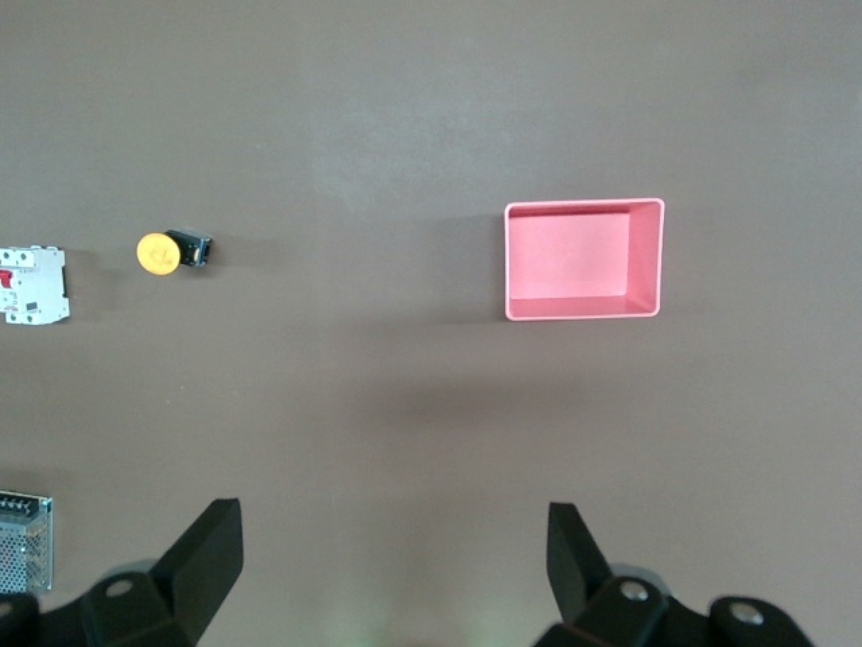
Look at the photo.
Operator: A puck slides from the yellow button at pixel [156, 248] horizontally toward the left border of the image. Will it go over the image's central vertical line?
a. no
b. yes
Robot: a
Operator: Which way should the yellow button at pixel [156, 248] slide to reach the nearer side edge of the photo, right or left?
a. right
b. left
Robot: b
